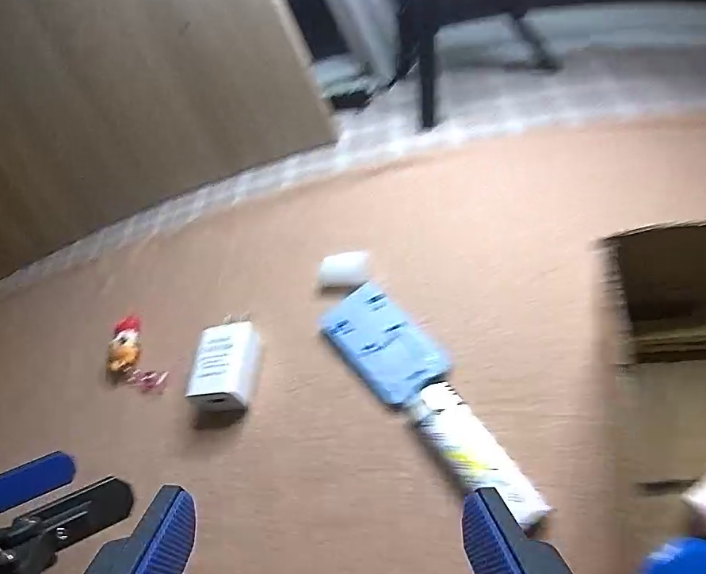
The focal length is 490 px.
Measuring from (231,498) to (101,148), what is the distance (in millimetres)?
387

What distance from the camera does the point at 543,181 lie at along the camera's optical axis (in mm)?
305

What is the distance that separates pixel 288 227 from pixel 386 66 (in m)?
0.225

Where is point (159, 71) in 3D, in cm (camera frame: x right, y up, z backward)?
(-17.0, 20.3, -39.2)

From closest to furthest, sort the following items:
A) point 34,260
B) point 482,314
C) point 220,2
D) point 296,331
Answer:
point 482,314
point 296,331
point 220,2
point 34,260

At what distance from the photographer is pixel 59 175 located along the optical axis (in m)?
0.468

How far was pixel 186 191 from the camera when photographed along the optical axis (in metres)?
0.475

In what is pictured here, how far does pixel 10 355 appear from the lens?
1.412 ft

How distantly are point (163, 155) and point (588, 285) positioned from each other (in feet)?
1.298

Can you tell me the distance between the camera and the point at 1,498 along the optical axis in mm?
185

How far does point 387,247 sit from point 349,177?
0.093m

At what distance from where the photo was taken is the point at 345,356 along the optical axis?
0.886 feet

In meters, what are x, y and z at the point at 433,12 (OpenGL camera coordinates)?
(0.066, 0.222, -0.343)

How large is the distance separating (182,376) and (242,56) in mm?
270

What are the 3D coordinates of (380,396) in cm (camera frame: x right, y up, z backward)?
(1.4, -5.6, -24.6)

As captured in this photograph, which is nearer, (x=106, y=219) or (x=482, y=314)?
(x=482, y=314)

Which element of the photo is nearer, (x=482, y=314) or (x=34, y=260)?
(x=482, y=314)

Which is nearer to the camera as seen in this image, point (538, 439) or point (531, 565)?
point (531, 565)

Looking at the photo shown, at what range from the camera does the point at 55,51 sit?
37.5cm

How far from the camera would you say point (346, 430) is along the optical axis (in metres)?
0.240

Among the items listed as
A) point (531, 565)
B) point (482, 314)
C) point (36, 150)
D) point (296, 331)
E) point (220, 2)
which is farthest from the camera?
point (36, 150)

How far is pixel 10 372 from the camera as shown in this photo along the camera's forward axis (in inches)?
16.17

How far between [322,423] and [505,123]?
0.274 meters
